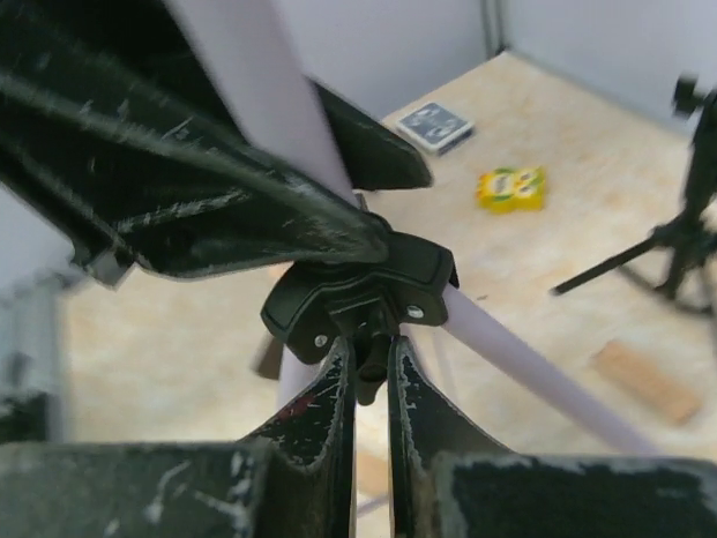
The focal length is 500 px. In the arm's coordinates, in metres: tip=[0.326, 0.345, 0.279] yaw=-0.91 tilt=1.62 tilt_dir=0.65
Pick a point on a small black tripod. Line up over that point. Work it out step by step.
Small black tripod: at (696, 243)
Where the gripper would land: (376, 349)
Offset right in the picture ≈ 0.190 m
Offset up in the picture ≈ 0.164 m
Picture right, in the arm's axes = (cos(yaw), sin(yaw)) = (cos(-0.91), sin(-0.91)) = (0.614, -0.790)
Picture up, in the arm's axes = (-sin(yaw), cos(yaw)) = (0.790, 0.614)
Move = offset right × picture right + offset up × picture up = 0.190 × (0.614, -0.790) + 0.164 × (0.790, 0.614) = (0.246, -0.049) m
New position = tip + move = (0.326, 0.345) + (0.246, -0.049) = (0.572, 0.296) m
Length of the move = √(0.246² + (-0.049)²) = 0.251 m
Lined up already (within 0.02 m)? 0.251 ≥ 0.02, so no
